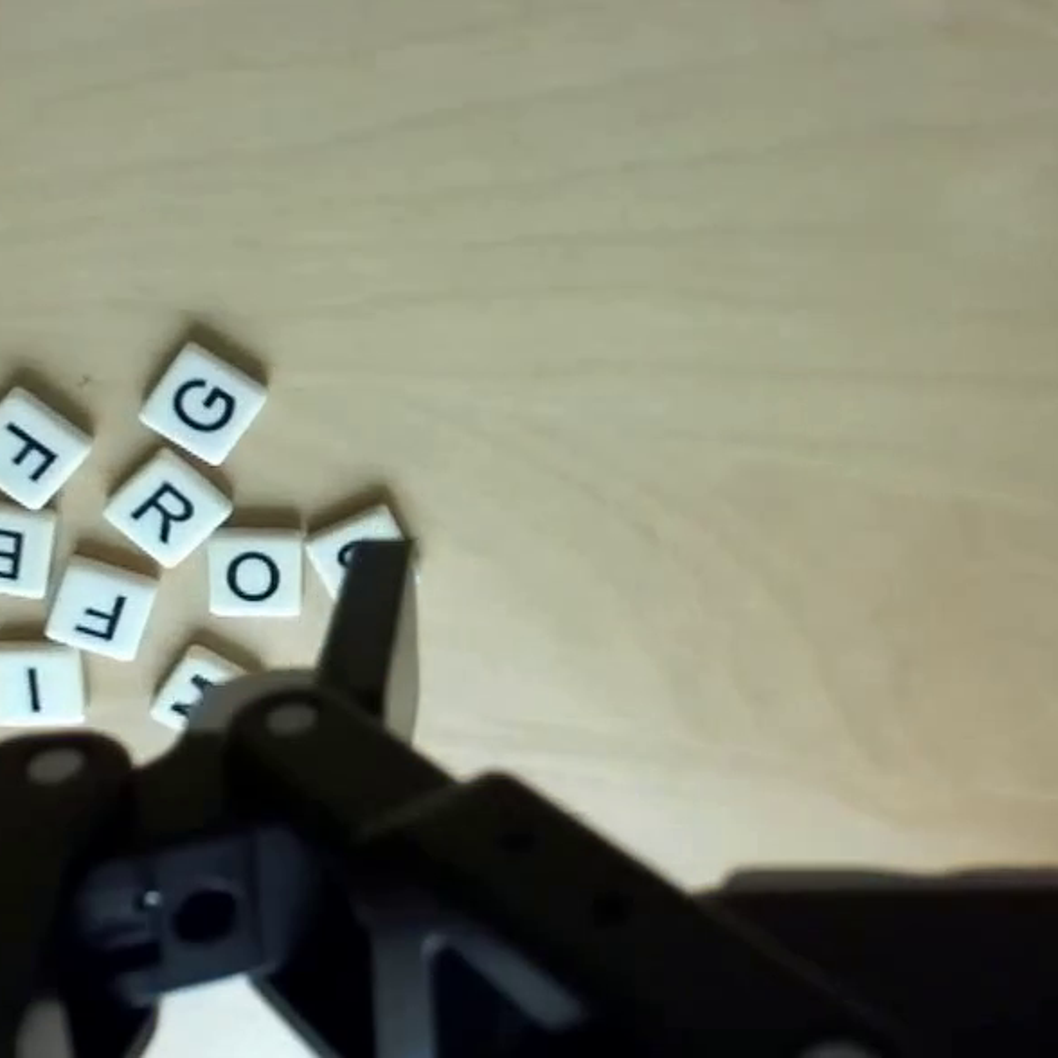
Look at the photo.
[request] What's the actual width across the white tile at (204, 403) (centimeters)?
[reply] It's about 1.9 cm across.
